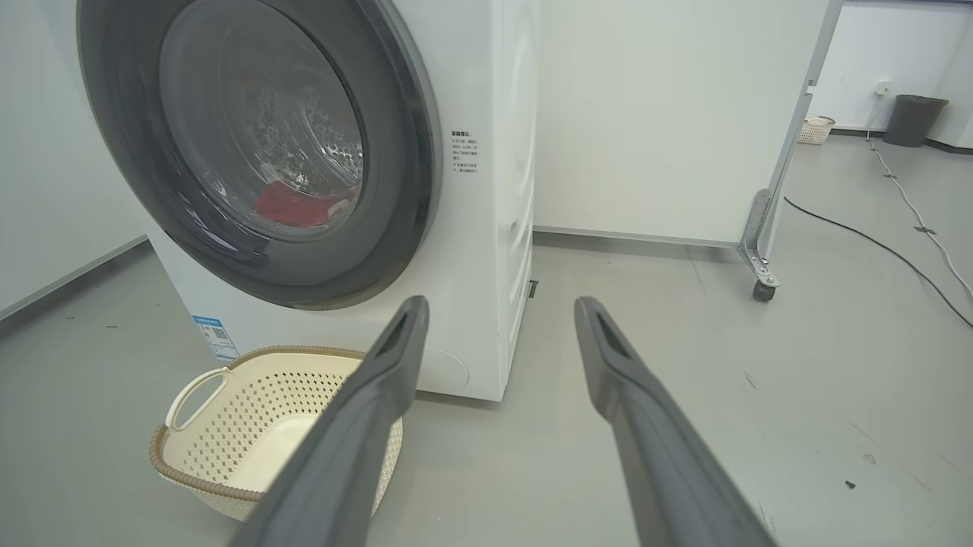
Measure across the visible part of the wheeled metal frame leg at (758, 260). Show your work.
Actual size: about 24.4 cm
Edges: (754, 203), (761, 300)
Apparent size = sqrt((761 - 754)^2 + (300 - 203)^2) = 97 px
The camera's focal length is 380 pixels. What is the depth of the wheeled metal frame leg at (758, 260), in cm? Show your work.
Depth = focal length * actual size / apparent size = 380 * 24.4 / 97 = 95.6 cm
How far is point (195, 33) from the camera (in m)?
0.42
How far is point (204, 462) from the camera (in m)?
0.49
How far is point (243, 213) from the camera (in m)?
0.54
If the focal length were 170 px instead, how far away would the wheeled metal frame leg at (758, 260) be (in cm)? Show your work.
Depth = focal length * actual size / apparent size = 170 * 24.4 / 97 = 42.8 cm
